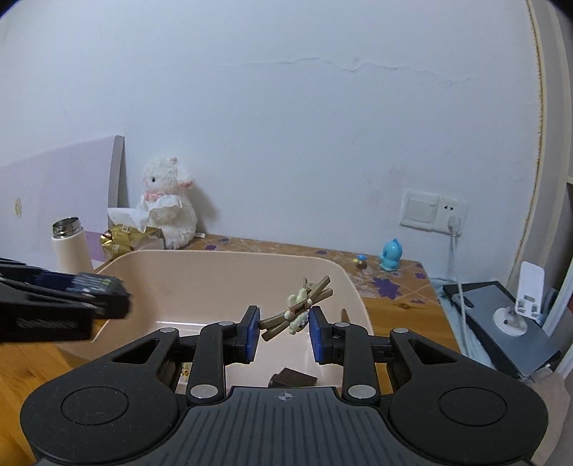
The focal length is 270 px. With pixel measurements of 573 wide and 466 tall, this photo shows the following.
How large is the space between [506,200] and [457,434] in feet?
2.415

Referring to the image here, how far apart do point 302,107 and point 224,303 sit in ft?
1.482

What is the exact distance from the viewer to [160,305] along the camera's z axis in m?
0.361

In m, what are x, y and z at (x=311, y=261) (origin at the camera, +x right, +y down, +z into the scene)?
(0.032, 0.013, 0.339)

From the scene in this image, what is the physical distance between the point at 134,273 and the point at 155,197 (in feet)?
1.010

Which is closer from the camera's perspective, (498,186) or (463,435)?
(463,435)

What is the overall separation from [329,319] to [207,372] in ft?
0.923

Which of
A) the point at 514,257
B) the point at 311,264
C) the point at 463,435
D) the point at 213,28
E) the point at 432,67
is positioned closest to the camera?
the point at 463,435

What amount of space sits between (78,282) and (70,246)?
0.241 meters

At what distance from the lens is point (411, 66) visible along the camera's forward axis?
1.469ft

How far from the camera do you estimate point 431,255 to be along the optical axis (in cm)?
61.6

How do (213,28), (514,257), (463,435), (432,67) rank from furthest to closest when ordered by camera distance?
(514,257)
(213,28)
(432,67)
(463,435)

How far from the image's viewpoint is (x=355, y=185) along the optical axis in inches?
23.31

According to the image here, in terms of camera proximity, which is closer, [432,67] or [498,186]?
[432,67]

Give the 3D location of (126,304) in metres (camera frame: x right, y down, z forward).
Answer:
(-0.116, 0.039, 0.166)

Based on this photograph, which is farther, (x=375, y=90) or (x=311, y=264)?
(x=375, y=90)

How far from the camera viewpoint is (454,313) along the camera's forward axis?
50.7 centimetres

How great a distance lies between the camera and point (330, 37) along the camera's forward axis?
456 mm

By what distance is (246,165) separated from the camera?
24.46 inches

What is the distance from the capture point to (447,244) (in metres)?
0.595

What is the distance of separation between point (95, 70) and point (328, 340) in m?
1.018

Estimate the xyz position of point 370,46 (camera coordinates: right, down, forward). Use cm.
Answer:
(18.8, -45.7, 44.9)

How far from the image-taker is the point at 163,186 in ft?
1.866
